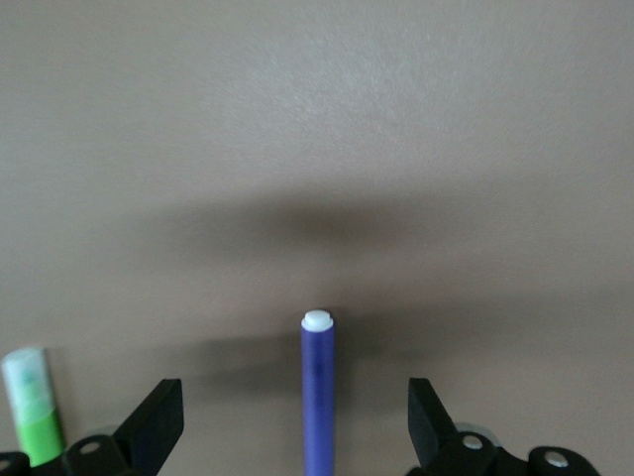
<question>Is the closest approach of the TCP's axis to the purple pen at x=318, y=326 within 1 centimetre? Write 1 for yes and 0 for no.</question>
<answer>0</answer>
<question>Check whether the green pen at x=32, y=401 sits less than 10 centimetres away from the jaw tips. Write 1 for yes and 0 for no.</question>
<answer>0</answer>
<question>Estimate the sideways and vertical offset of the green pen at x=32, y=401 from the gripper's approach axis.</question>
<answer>13.9 centimetres left, then 2.3 centimetres down</answer>
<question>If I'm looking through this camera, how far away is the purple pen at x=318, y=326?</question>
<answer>18.1 centimetres</answer>
